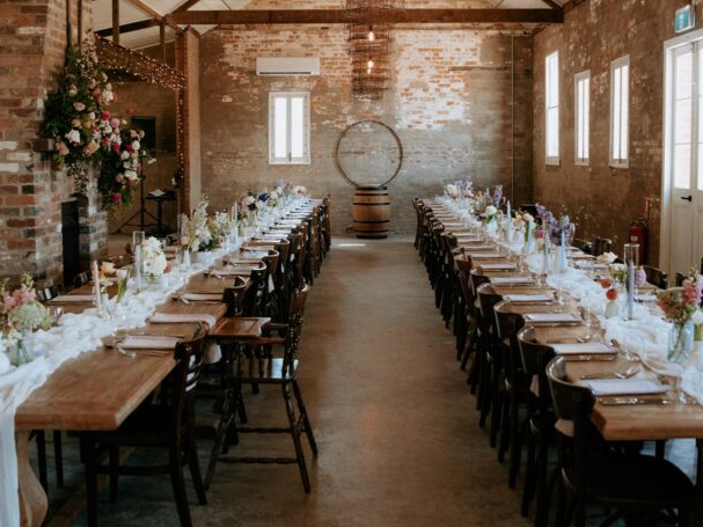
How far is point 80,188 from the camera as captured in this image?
22.8 feet

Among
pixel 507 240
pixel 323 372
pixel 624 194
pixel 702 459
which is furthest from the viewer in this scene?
pixel 624 194

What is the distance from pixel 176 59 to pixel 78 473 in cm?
1148

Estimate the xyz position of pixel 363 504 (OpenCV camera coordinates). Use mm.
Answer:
(54, 1105, 3716)

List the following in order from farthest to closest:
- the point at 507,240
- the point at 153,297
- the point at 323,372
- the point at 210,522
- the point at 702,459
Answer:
the point at 507,240 > the point at 323,372 > the point at 153,297 > the point at 210,522 > the point at 702,459

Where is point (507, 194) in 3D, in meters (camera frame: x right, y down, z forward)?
(3.11, -1.39, 15.60)

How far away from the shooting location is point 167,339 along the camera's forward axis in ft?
12.0

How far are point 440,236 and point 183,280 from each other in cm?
355

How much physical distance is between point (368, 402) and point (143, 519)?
76.2 inches

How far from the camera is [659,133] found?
881 cm

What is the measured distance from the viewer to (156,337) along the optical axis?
371 cm

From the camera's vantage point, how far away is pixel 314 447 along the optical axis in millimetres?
4260

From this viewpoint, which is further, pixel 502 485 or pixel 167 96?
pixel 167 96

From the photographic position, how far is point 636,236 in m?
9.21

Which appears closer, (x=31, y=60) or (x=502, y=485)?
(x=502, y=485)

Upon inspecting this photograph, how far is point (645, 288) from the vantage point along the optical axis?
16.4 ft

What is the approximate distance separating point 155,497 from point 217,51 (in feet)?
42.1

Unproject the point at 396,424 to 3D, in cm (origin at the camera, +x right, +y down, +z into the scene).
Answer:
(27, 96, 480)

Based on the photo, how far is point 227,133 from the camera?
15.6m

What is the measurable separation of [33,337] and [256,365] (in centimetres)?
256

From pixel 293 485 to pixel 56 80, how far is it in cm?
407

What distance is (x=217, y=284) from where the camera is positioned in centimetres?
525

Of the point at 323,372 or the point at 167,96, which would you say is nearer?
the point at 323,372
